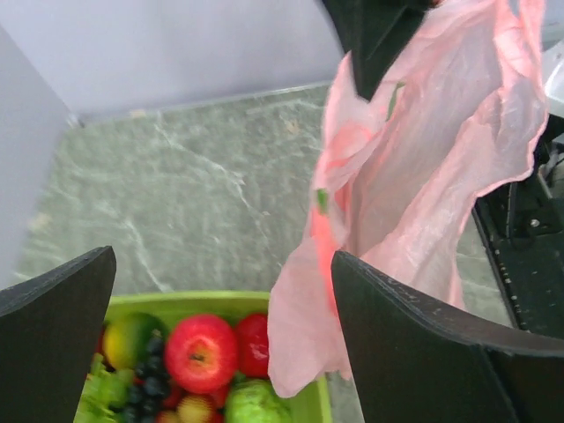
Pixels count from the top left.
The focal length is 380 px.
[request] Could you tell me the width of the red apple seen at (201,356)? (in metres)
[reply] 0.07 metres
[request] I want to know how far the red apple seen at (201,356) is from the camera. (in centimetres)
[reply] 38 centimetres
